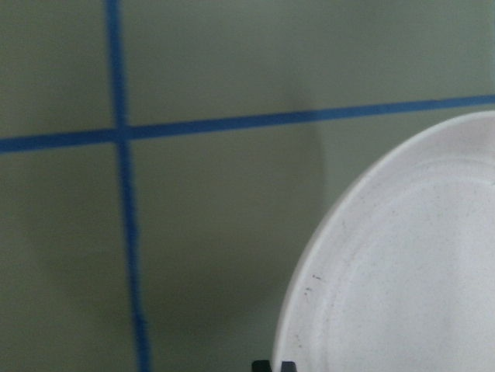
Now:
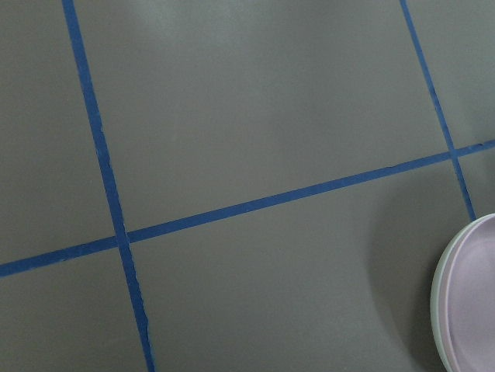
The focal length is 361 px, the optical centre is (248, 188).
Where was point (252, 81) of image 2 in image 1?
out of view
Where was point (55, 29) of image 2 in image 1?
out of view
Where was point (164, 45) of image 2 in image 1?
out of view
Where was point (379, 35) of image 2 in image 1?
out of view
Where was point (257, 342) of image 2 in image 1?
hidden
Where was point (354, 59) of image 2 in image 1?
out of view
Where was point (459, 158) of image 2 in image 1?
out of view
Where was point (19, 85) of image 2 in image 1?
out of view
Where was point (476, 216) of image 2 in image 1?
out of view
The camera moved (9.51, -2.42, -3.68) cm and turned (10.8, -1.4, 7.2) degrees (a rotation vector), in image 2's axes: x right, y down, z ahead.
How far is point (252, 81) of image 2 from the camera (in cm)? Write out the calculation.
Same point in image 1: out of view, so can't triangulate
Estimated depth ≈ 38.4 cm
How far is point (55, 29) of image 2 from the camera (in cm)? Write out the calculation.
Same point in image 1: out of view, so can't triangulate
Estimated depth ≈ 33.1 cm
